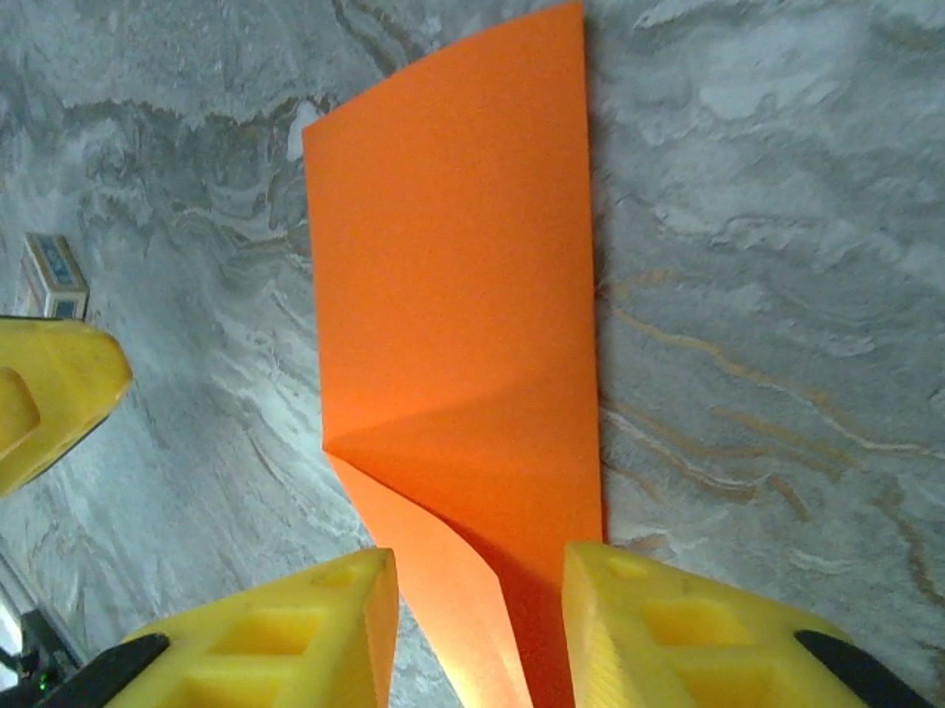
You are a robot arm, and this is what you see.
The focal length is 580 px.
Per the wrist feed, pointing the jaws at the orange paper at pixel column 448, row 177 needs a move up.
The approach depth from the fingertips to the orange paper is about 7 cm.
